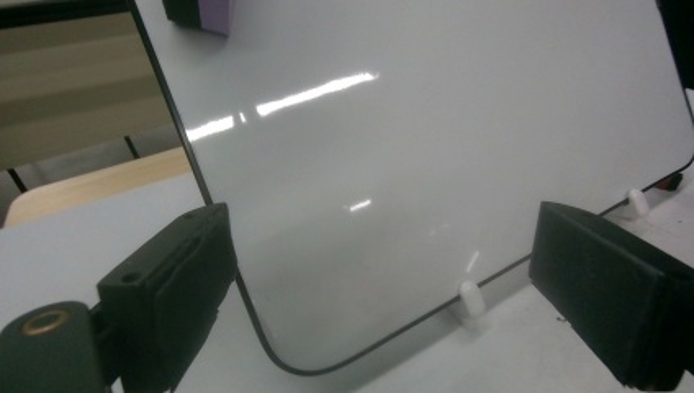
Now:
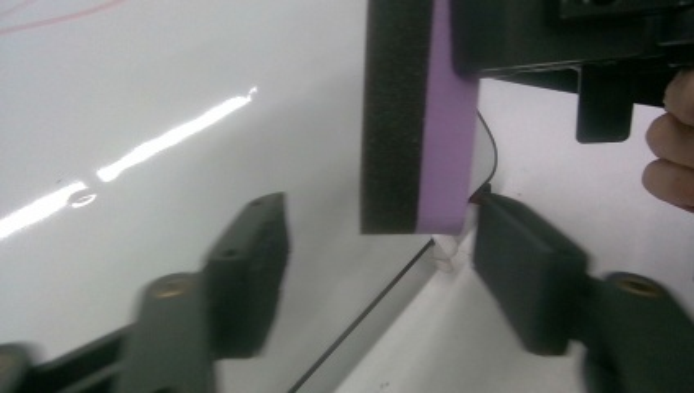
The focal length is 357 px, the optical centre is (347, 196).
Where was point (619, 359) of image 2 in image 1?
on the gripper
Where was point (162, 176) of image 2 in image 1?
[466, 88]
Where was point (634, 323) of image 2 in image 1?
on the gripper
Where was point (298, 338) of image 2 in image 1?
[524, 231]
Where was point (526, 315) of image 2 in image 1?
on the gripper
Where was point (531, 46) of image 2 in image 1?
moved
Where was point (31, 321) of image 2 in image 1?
[392, 156]
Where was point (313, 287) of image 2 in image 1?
[539, 199]
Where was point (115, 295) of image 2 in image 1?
[431, 157]
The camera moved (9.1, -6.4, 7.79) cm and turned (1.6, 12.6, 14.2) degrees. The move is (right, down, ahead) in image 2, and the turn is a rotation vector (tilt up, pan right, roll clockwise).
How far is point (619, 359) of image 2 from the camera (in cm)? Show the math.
Match in image 1: it moves with the camera, so can't triangulate
Depth ≈ 5.3 cm
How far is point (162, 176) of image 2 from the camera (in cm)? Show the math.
Match in image 1: (466, 88)
Lens distortion: small
Without the rotation = (466, 88) rotated by (-1.6, -12.6, -14.2) degrees = (357, 87)
Parallax in x = 357 − 162 = 195 px
Pixels from centre = 357 − 347 = 10 px
Depth = (focal length × move right − pixels from centre × move ahead) / parallax = (357 × 9.1 − 10 × 7.79) / 195 = (3248.7 − 77.9) / 195 = 3170.8 / 195 = 16.3 cm
